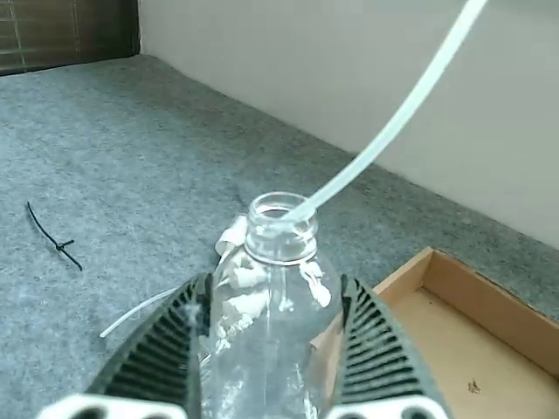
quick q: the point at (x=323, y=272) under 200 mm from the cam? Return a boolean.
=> True
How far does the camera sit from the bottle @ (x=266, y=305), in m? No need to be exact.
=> 0.11 m
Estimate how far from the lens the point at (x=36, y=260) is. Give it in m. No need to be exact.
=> 0.31 m
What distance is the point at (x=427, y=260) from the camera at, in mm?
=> 323 mm
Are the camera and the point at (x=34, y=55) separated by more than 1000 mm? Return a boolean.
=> False
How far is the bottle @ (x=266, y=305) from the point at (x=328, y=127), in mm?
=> 454 mm
